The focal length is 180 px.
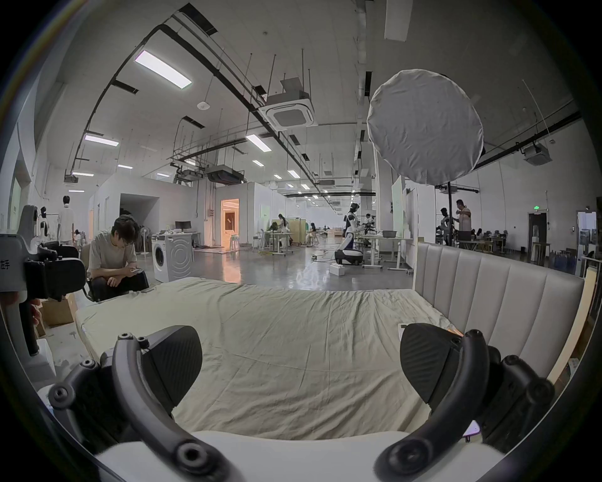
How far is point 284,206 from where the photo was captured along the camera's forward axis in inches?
311.18

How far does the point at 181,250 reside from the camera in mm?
2575

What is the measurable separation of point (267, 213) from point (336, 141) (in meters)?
4.50

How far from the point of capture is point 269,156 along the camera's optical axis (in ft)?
24.33

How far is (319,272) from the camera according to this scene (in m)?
3.74

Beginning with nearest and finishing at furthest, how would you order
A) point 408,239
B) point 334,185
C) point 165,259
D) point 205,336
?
point 205,336 < point 165,259 < point 408,239 < point 334,185

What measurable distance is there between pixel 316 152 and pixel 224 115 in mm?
4437

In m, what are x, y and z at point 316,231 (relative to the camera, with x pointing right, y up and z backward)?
(0.624, 0.386, -7.222)

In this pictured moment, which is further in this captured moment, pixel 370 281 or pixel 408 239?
pixel 408 239

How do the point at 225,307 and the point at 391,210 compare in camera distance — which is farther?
the point at 391,210

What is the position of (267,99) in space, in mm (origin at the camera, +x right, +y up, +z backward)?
(-665, 2831, -2783)

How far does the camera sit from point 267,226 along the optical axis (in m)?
7.76

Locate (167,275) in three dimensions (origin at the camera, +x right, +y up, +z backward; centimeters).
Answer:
(-216.3, -55.6, -231.6)

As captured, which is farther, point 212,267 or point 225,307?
point 212,267

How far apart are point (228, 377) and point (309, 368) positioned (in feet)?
0.85

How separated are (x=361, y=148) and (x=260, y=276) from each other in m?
6.49

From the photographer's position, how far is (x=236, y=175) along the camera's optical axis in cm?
701.6

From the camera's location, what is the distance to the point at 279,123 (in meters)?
3.35

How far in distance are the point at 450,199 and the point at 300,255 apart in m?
4.86

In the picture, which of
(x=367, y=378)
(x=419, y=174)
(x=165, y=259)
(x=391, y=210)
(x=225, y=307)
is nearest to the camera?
(x=367, y=378)

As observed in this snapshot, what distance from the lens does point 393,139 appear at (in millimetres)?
1029

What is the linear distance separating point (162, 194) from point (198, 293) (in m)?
7.17

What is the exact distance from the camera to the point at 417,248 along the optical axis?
106.2 centimetres
